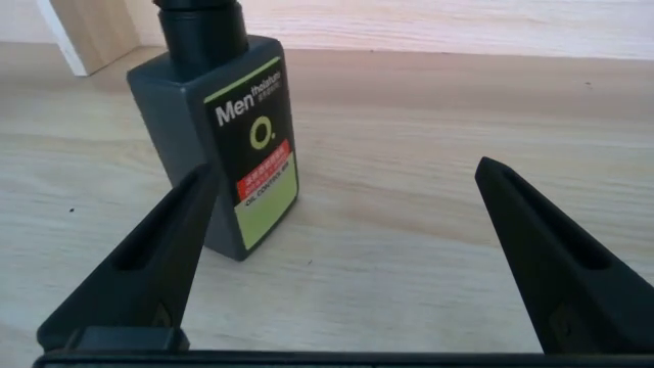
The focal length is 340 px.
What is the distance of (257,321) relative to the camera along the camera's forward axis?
16.8 cm

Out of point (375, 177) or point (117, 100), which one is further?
point (117, 100)

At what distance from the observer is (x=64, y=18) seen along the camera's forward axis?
377 millimetres

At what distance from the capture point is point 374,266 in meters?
0.19

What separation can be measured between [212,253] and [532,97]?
317mm

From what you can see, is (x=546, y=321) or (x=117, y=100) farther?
(x=117, y=100)

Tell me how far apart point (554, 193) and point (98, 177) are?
328mm

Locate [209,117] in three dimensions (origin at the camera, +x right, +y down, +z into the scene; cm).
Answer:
(-4.7, -2.9, 13.6)

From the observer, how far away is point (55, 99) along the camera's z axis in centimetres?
35.2

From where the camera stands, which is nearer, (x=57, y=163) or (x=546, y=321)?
(x=546, y=321)

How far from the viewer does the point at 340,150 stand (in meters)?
0.27

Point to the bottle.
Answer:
[220,152]

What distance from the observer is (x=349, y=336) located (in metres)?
0.16

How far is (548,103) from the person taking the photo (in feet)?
1.02

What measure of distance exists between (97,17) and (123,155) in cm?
26.6

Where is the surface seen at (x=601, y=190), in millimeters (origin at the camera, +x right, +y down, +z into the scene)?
(187, 1, 227)

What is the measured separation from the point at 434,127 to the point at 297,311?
0.20m

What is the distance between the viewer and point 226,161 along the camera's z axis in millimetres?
152
